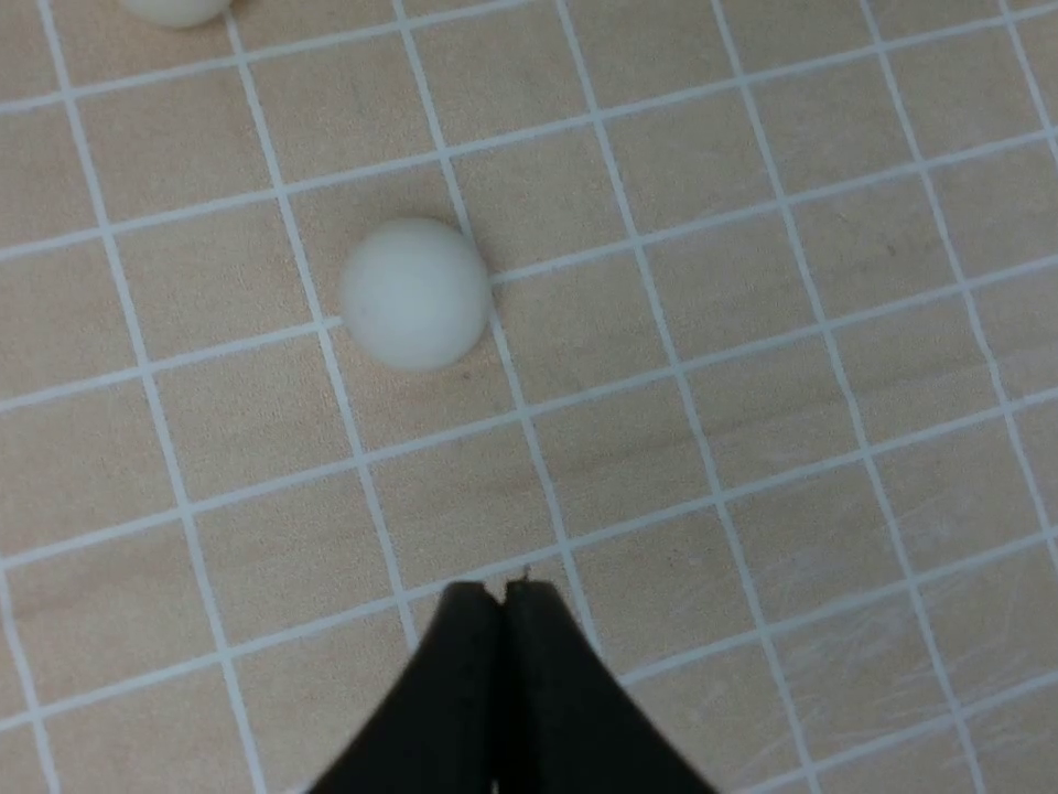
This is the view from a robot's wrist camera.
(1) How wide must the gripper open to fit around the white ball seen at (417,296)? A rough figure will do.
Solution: About 0.04 metres
